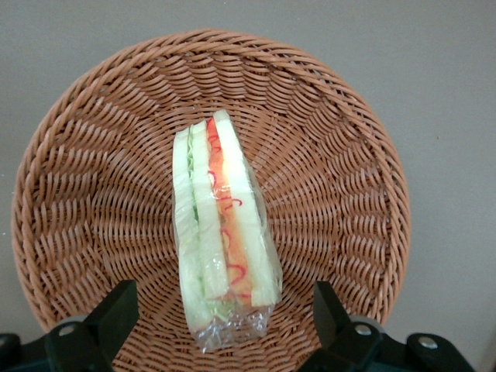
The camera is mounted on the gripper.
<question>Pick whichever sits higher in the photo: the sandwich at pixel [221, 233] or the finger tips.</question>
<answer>The sandwich at pixel [221, 233].</answer>
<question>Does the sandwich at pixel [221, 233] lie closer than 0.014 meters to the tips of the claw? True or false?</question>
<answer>False.</answer>
